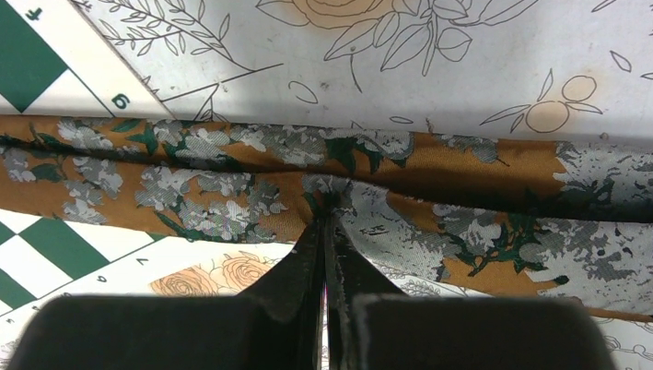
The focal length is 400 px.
Q1. Quick one: depth of the point at <650, 85> in centimetres?
A1. 10.6 centimetres

Q2. Which would the camera see as farther away: the point at <236, 264> or the point at <621, 43>?
A2. the point at <236, 264>

Q3. which is deeper the point at <141, 9> or the point at <78, 144>
A3. the point at <78, 144>

